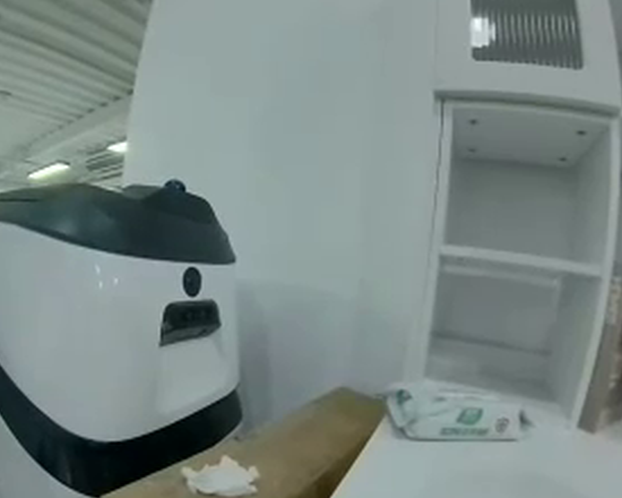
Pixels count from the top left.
* **depth to pixel (x=32, y=408):** 390 mm.
* **pixel (x=222, y=270)/pixel (x=444, y=186) closer to camera:** Pixel (x=444, y=186).
* **closer one (pixel (x=586, y=313), pixel (x=347, y=207)):** Pixel (x=586, y=313).
* **pixel (x=340, y=71) vs pixel (x=435, y=490) closest:** Pixel (x=435, y=490).
